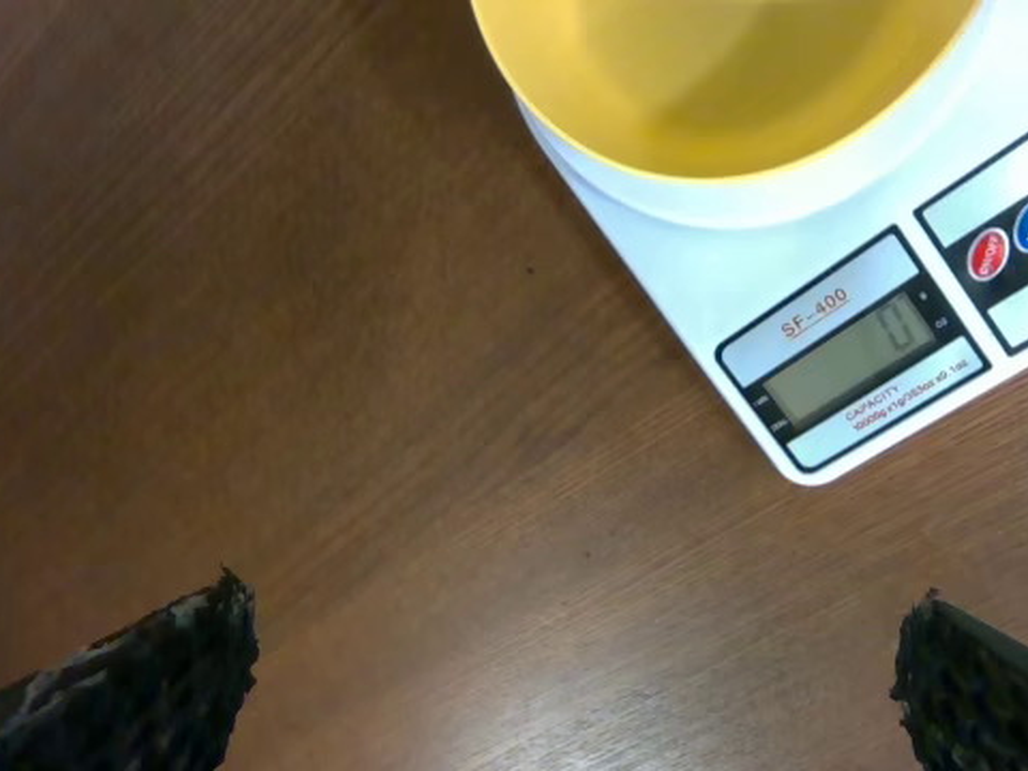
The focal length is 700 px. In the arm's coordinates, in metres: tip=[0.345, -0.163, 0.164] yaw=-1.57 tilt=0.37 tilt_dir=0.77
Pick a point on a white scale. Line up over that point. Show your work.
White scale: pixel (859, 311)
Spot straight below the gripper: (709, 394)
Error right in the image ~ 0.048 m
Error up in the image ~ 0.033 m
Image right, in the arm's axes = (cos(yaw), sin(yaw)) = (cos(-1.57), sin(-1.57)) = (0.001, -1.000)
Image up, in the arm's axes = (-sin(yaw), cos(yaw)) = (1.000, 0.001)
Move = error right * image right + error up * image up = 0.048 * (0.001, -1.000) + 0.033 * (1.000, 0.001) = (0.033, -0.048) m
Goal = tip + move = (0.345, -0.163) + (0.033, -0.048) = (0.378, -0.211) m
Length of the move = sqrt(0.033**2 + (-0.048)**2) = 0.058 m
Already lined up (within 0.02 m)? 0.058 >= 0.02, so no
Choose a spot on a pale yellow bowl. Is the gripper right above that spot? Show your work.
Pale yellow bowl: pixel (699, 88)
Spot straight below the gripper: (709, 394)
Error right in the image ~ -0.002 m
Error up in the image ~ 0.097 m
Image right, in the arm's axes = (cos(yaw), sin(yaw)) = (cos(-1.57), sin(-1.57)) = (0.001, -1.000)
Image up, in the arm's axes = (-sin(yaw), cos(yaw)) = (1.000, 0.001)
Move = error right * image right + error up * image up = -0.002 * (0.001, -1.000) + 0.097 * (1.000, 0.001) = (0.097, 0.002) m
Goal = tip + move = (0.345, -0.163) + (0.097, 0.002) = (0.442, -0.161) m
Length of the move = sqrt(0.097**2 + 0.002**2) = 0.097 m
Lined up (within 0.02 m)? 0.097 >= 0.02, so no
